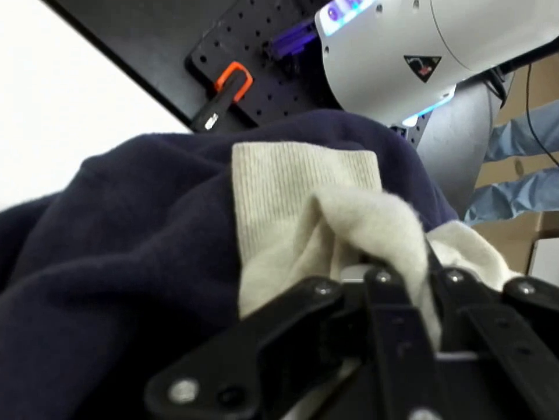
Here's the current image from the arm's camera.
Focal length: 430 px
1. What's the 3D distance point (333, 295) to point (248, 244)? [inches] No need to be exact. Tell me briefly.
From point (333, 295) to point (248, 244) it is 2 in.
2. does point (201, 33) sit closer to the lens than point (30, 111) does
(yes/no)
no
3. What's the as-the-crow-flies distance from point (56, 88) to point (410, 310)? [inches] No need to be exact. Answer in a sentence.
Measured point to point, point (56, 88) and point (410, 310) are 12 in apart.
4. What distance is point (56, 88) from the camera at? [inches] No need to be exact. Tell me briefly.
The camera depth at point (56, 88) is 12 in.
